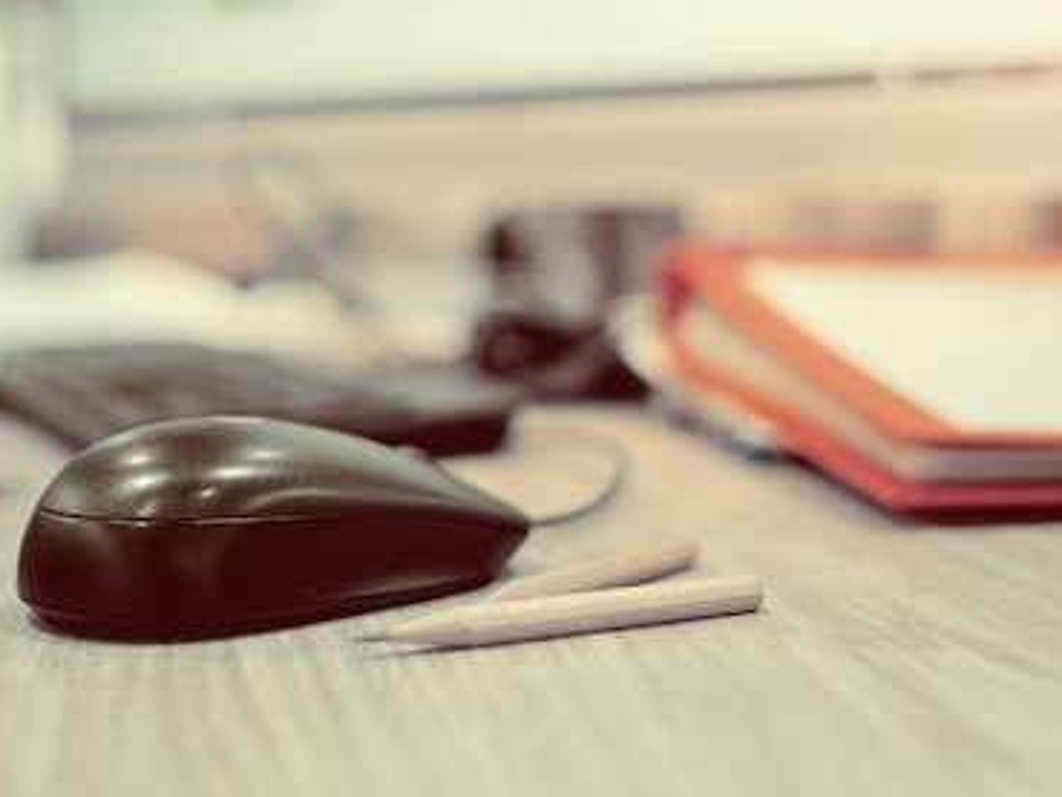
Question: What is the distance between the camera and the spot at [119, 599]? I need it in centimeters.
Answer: 44.0 cm.

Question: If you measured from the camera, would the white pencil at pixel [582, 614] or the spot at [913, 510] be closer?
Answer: The white pencil at pixel [582, 614].

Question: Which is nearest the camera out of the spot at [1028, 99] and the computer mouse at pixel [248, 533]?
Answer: The computer mouse at pixel [248, 533].

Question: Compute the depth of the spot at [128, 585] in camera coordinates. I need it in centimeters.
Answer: 43.8 cm.

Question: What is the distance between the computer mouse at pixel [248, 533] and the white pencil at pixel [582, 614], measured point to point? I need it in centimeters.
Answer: 7.0 cm.

